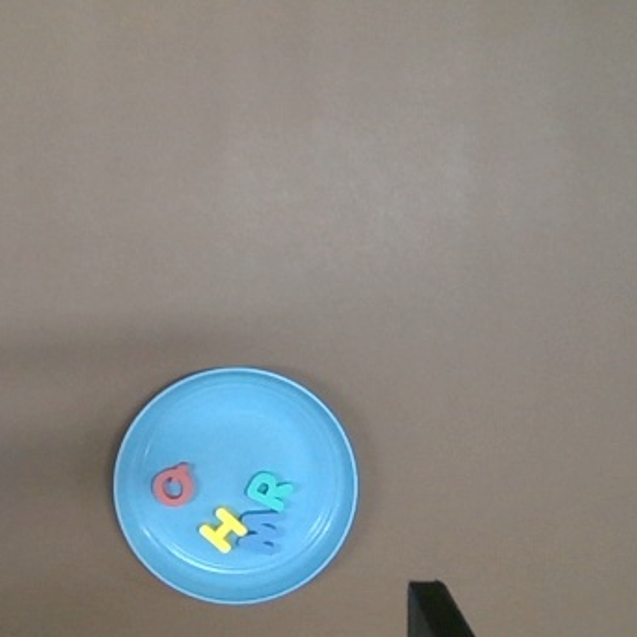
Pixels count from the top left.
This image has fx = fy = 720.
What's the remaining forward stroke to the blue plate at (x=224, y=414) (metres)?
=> 0.428 metres
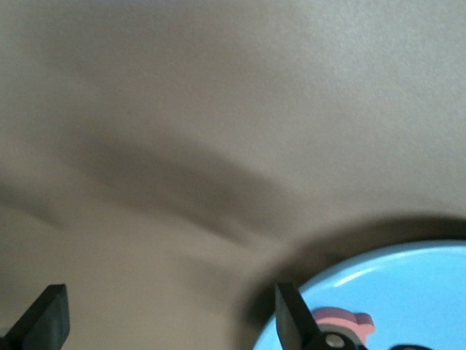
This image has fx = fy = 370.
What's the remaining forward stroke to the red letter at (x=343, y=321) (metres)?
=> 0.030 metres
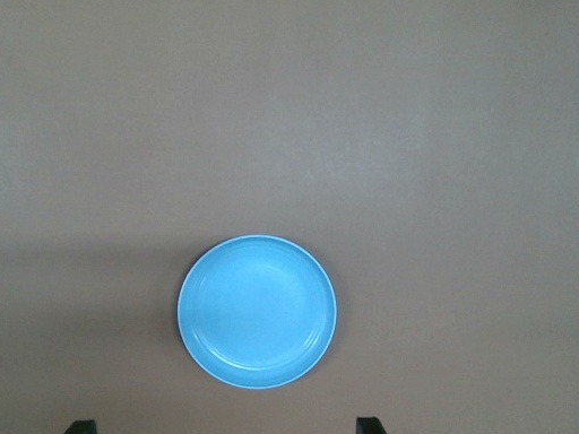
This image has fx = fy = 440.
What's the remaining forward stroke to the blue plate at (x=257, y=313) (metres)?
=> 0.396 metres
